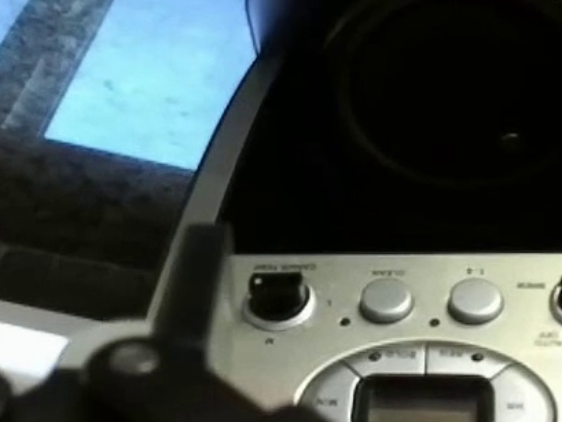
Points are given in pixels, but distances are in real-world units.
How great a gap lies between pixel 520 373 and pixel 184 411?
0.528 feet

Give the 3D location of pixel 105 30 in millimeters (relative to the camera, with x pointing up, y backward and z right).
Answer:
(99, -549, -96)

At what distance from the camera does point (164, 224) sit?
0.647 metres

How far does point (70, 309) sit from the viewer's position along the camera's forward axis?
0.660 meters

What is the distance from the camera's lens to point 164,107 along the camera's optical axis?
22.83 inches

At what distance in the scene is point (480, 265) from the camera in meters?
0.277

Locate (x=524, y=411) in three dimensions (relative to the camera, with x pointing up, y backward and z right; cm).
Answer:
(-4.8, -24.3, 5.8)

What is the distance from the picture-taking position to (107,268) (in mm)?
679

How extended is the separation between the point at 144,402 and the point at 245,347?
0.161 metres

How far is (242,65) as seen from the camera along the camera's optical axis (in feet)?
1.791

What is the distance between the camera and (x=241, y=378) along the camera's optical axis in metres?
0.261

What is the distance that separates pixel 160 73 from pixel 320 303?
1.039 feet

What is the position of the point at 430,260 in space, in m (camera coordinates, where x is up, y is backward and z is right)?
(-0.014, -0.282, 0.042)

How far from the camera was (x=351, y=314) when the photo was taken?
270mm

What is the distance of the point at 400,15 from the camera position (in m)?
0.443
